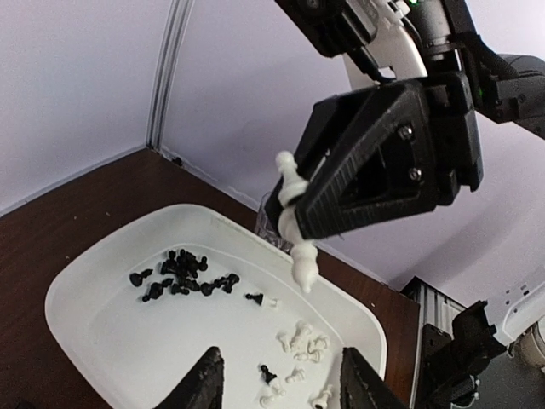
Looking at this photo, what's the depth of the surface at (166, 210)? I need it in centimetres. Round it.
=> About 37 centimetres.
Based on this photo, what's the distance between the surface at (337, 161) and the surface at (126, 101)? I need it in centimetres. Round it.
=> I get 59 centimetres.
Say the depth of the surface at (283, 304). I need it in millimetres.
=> About 404 millimetres from the camera.
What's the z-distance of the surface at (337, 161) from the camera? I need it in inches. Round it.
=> I'd say 4 inches.
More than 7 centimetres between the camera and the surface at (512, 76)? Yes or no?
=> yes
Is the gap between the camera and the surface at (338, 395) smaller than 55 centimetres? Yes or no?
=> yes
